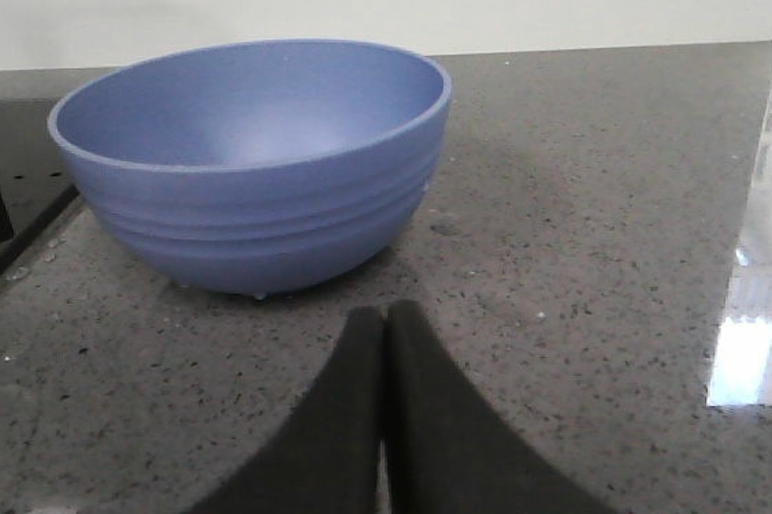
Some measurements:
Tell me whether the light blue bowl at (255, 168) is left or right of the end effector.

left

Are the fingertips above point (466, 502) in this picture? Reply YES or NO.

YES

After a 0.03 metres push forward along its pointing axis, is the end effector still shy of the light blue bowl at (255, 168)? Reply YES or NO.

YES

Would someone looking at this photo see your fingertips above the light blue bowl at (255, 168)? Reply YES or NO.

NO

